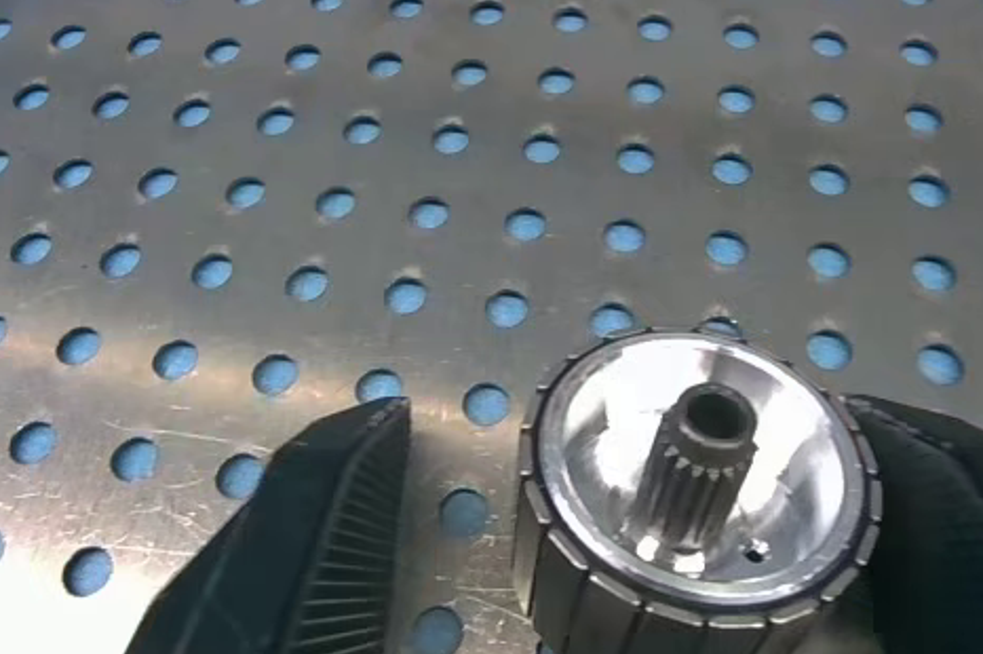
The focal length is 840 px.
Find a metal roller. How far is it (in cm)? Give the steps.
Location: (695, 513)
Edge pixels: (519, 508), (877, 529)
Size in the image = √((877 - 519)² + (529 - 508)²) = 359 px
Real size ≈ 3.6 cm
Distance from the camera = focal length · real size / size in the image = 840 · 3.6 / 359 = 8.4 cm
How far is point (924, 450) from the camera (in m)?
0.086
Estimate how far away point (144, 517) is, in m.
0.110
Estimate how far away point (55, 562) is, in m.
0.107
